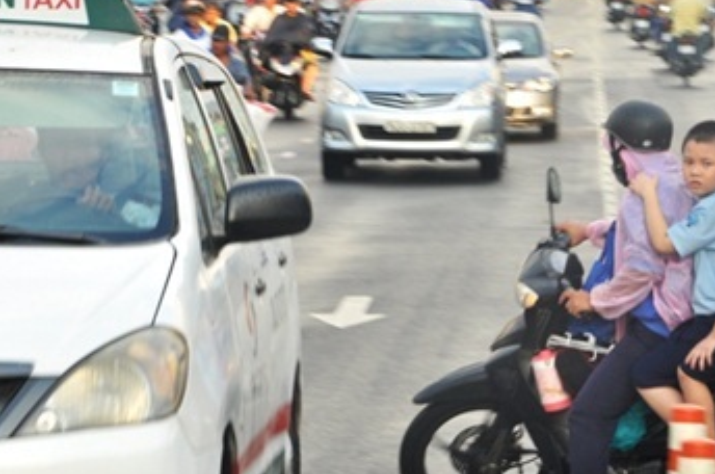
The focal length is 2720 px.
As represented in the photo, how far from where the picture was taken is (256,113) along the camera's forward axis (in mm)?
26155

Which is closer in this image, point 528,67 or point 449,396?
point 449,396

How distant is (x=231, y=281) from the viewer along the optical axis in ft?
23.0

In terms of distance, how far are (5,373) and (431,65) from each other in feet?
75.2

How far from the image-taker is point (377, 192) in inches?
1072

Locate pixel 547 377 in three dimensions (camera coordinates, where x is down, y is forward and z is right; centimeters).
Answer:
(46, 896, 63)

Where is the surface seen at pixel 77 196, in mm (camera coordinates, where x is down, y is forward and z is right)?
(-101, 6793, -696)

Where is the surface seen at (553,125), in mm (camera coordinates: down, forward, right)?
(-1403, 34282, 2478)

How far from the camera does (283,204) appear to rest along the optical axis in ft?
22.6

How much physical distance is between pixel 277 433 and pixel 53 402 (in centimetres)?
213

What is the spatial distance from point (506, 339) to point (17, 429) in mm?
3560

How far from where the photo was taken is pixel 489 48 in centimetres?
2920

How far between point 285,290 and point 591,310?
1.08 meters

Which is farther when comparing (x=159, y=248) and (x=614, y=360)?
(x=614, y=360)

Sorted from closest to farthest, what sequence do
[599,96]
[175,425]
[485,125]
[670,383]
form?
[175,425], [670,383], [485,125], [599,96]

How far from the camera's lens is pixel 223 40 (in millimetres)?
32795

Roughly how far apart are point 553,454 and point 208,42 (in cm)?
2459

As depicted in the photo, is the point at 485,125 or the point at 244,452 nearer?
the point at 244,452

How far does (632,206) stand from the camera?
345 inches

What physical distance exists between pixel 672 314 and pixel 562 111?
32.1 m

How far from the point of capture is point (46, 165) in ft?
22.6

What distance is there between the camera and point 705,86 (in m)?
46.6

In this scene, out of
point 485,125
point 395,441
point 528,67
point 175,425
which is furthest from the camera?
point 528,67
